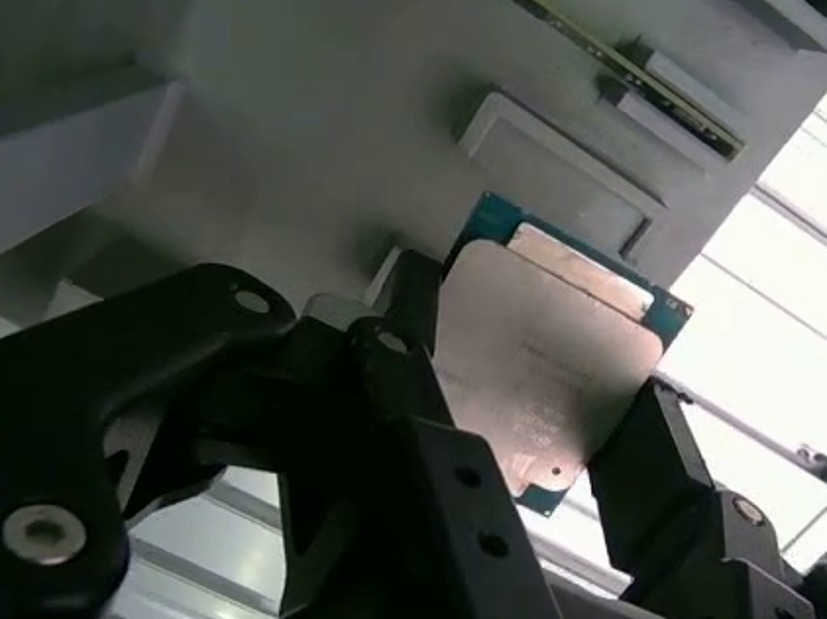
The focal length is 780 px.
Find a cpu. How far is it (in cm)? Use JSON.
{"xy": [549, 346], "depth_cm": 14.0}
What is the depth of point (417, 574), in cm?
7.4
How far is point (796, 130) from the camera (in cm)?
20.6
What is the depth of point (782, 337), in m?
0.242
